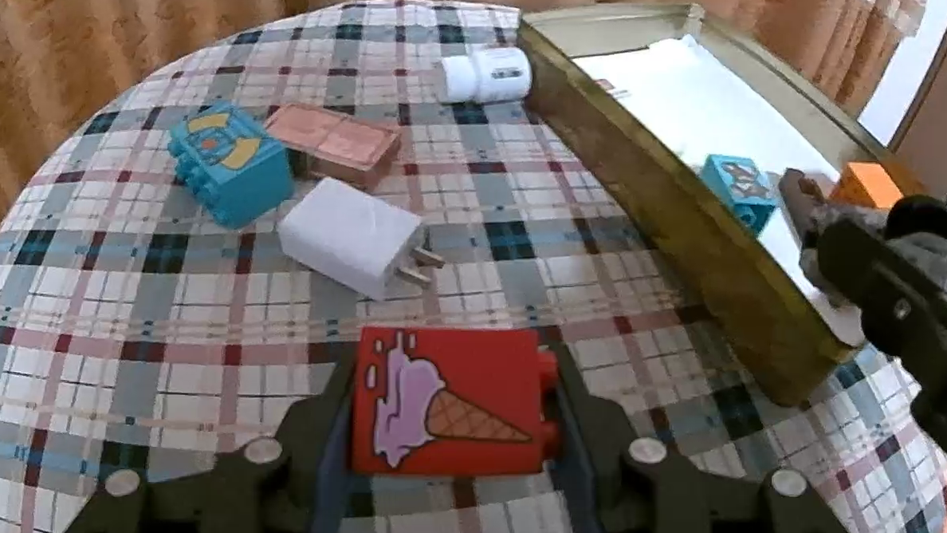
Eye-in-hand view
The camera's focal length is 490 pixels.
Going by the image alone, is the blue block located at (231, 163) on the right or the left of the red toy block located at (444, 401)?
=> left
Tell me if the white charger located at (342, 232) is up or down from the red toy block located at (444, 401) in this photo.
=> up
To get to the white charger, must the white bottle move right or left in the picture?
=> left
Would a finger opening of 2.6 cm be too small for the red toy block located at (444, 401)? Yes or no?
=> Yes
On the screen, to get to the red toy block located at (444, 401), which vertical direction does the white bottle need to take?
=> down
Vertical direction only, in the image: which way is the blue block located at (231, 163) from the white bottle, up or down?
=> down
